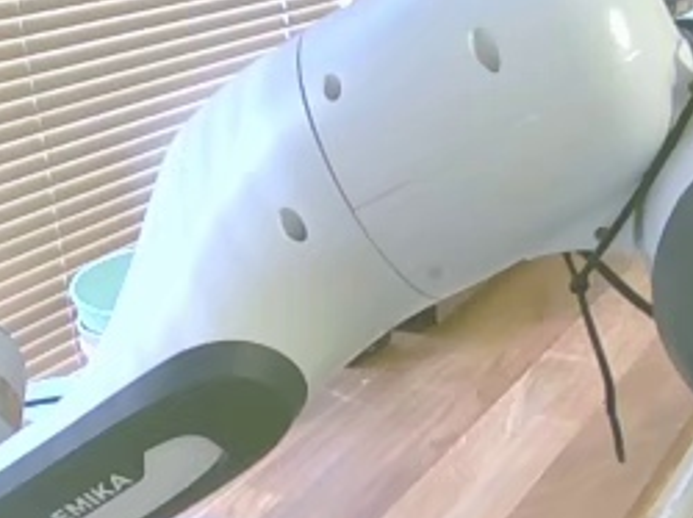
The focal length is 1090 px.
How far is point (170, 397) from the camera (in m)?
0.370
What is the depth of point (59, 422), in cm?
38.8
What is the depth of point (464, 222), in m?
0.362
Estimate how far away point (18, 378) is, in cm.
51.5
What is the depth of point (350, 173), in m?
0.357
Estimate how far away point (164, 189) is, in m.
0.392
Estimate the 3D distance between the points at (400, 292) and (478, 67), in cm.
8.3
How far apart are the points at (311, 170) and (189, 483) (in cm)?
12.4
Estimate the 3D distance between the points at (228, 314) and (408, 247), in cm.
6.5
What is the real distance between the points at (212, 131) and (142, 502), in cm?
13.7
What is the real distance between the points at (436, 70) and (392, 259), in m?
0.067
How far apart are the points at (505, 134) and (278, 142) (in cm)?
7.6
